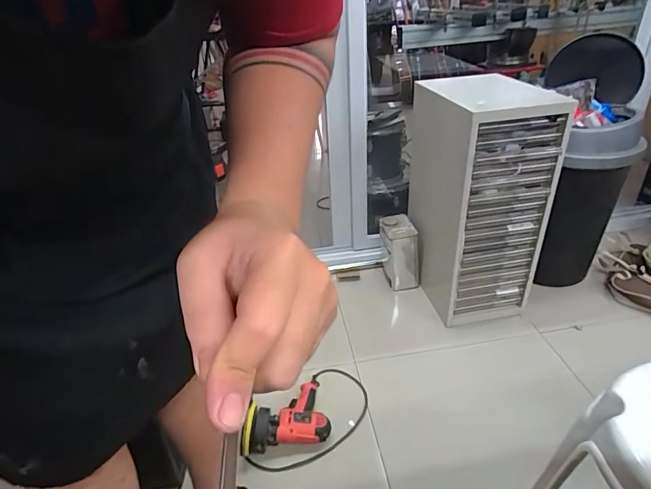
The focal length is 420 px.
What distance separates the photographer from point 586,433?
2.099 ft

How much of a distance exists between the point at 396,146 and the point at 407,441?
1.158m

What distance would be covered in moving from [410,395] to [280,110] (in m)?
1.214

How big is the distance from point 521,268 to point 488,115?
510 mm

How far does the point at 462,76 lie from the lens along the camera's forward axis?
5.956 ft

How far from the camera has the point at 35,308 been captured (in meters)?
0.435

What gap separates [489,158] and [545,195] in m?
0.207

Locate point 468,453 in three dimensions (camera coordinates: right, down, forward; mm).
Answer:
(400, 586, 1162)

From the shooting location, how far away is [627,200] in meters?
2.058

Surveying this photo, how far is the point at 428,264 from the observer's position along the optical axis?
144.8 cm

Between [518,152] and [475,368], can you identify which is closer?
[518,152]

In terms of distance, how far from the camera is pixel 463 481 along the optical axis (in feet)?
3.673

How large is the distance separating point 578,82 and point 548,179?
1.487 feet

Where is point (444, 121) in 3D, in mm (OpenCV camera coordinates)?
(371, -384, 1295)

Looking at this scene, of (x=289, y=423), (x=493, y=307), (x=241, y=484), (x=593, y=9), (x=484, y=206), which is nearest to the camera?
(x=241, y=484)

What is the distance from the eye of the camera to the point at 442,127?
130.7 cm

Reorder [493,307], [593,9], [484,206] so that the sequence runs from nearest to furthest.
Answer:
[484,206] < [493,307] < [593,9]

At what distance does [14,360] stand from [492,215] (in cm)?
113.8

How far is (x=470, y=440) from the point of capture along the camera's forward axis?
1.177 m

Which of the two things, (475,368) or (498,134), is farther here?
(475,368)

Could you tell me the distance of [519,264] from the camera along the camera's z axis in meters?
1.291

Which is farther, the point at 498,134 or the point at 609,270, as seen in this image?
the point at 609,270

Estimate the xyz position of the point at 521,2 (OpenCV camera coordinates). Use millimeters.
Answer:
(727, -895, 1538)
